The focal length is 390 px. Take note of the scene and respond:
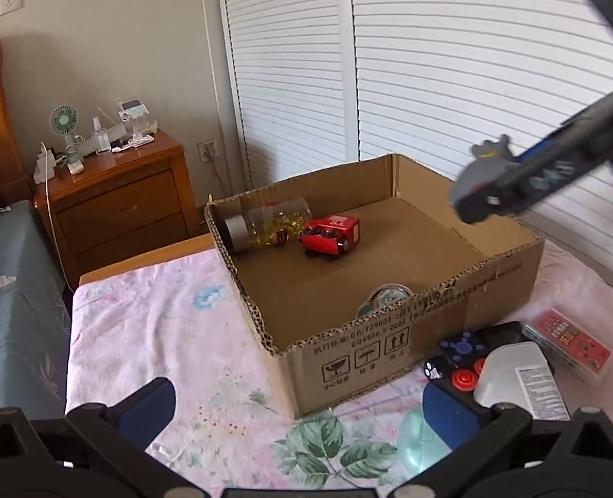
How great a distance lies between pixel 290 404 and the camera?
254mm

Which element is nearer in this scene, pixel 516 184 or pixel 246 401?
pixel 516 184

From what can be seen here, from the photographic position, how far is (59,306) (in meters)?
0.860

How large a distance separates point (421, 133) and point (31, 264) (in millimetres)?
911

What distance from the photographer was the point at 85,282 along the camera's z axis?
0.444 meters

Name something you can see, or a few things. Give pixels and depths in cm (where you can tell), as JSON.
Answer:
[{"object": "red toy car", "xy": [331, 235], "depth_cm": 39.9}, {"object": "nightstand", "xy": [120, 198], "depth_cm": 106.3}, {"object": "white container", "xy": [522, 373], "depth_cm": 20.8}, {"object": "open cardboard box", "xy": [409, 352], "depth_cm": 28.1}, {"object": "round tin", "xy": [385, 298]}, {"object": "red card box", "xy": [572, 339], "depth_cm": 28.3}]

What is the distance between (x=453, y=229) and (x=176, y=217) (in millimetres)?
973

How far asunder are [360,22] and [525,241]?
2.110 feet

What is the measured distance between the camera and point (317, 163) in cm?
114.5

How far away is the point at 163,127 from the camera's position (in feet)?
4.679

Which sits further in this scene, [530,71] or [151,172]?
[151,172]

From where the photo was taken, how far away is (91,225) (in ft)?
3.410

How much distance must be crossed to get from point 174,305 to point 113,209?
0.821 meters

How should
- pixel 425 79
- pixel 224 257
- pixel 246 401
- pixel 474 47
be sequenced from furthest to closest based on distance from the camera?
pixel 425 79 → pixel 474 47 → pixel 224 257 → pixel 246 401

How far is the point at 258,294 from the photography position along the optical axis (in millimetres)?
373

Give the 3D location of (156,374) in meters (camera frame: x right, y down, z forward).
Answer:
(-0.132, 0.108, 0.314)

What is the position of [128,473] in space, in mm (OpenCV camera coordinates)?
(-34, 42, 60)

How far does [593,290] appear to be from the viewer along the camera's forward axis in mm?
340
